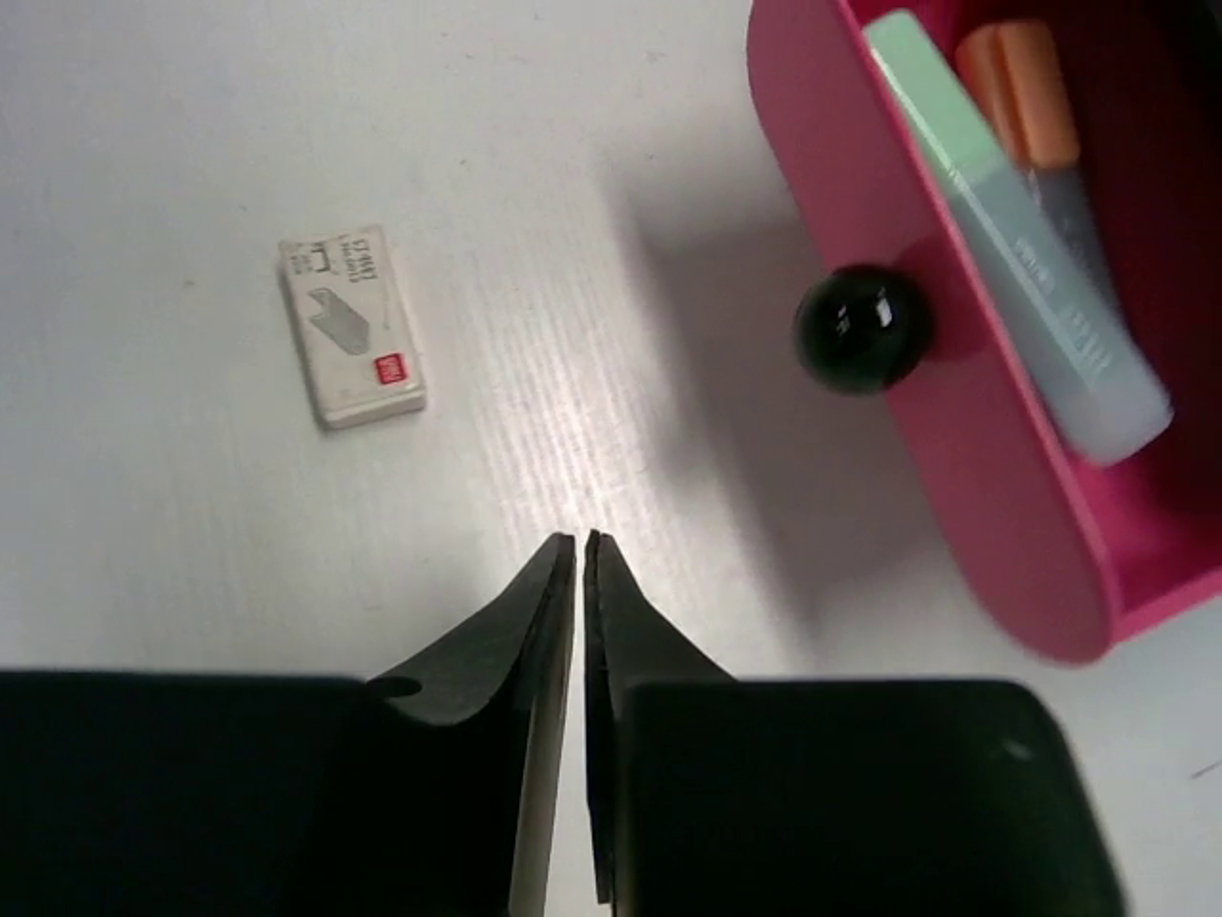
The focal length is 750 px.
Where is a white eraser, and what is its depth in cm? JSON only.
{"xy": [363, 363], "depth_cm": 21.8}
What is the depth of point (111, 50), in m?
0.233
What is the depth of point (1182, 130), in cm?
17.8
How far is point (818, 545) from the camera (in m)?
0.254
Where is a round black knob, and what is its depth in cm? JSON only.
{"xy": [863, 333], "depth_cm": 16.5}
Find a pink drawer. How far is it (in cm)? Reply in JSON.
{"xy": [1079, 554], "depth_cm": 15.6}
